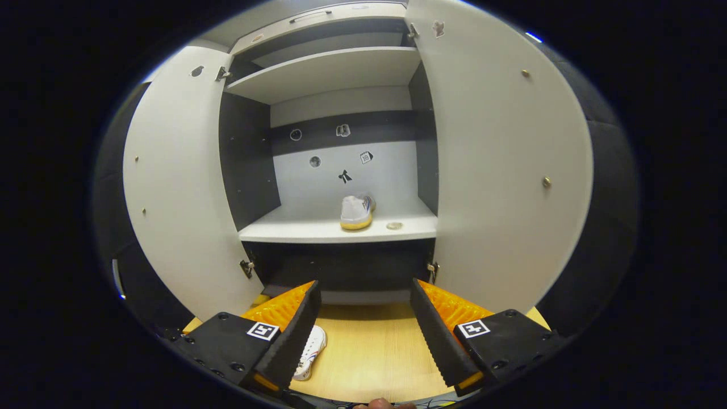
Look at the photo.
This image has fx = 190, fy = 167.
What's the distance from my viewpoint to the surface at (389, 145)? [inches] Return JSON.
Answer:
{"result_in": 21}
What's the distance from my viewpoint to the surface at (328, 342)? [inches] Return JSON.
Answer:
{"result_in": 13}
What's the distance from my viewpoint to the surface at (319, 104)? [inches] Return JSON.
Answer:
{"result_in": 20}
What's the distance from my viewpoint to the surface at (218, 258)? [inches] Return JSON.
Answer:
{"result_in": 11}
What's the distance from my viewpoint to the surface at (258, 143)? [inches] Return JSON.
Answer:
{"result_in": 18}
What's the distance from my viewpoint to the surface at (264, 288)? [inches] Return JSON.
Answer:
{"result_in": 16}
